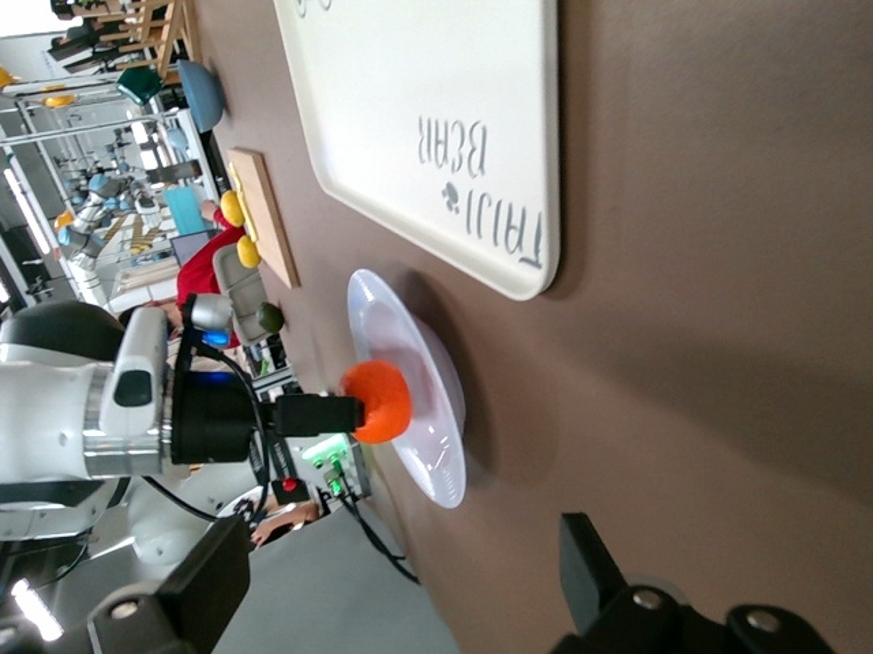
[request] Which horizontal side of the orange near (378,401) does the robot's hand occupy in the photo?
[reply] right
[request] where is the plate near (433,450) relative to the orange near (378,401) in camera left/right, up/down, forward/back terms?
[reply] right 47 millimetres, then down 49 millimetres, then forward 27 millimetres
